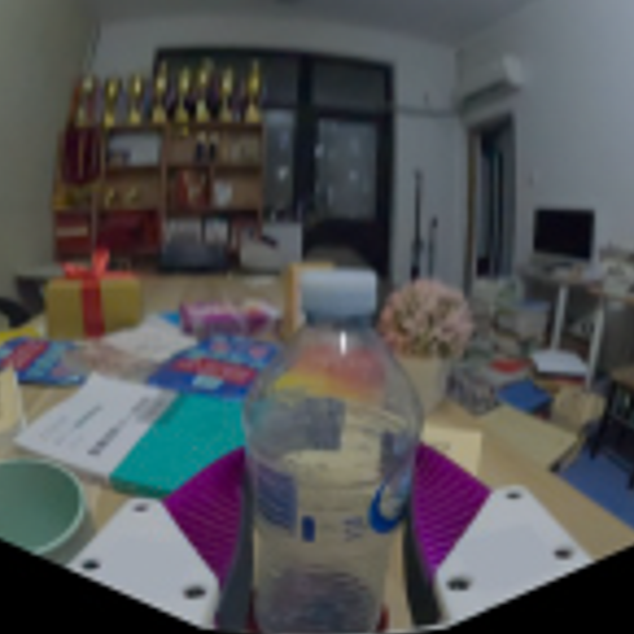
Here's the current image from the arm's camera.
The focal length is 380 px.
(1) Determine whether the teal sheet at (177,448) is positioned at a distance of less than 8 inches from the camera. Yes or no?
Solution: no
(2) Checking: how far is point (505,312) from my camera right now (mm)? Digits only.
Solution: 1984
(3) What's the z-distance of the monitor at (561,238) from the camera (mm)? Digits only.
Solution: 2183
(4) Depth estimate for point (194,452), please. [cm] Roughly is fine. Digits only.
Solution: 34
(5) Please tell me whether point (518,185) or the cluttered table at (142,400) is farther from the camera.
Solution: point (518,185)
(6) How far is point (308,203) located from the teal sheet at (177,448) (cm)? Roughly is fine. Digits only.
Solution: 325
